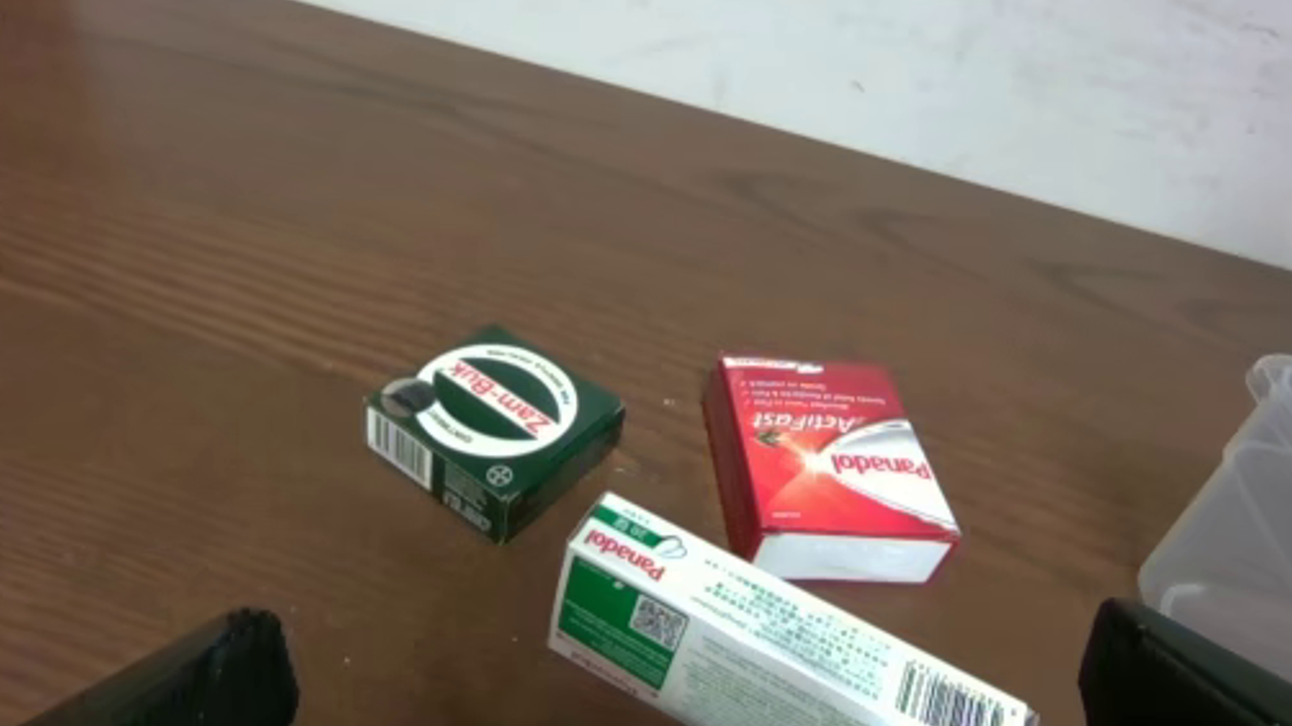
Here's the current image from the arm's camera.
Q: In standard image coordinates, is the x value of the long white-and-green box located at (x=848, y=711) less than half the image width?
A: no
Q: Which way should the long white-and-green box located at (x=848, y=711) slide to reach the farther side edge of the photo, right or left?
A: left
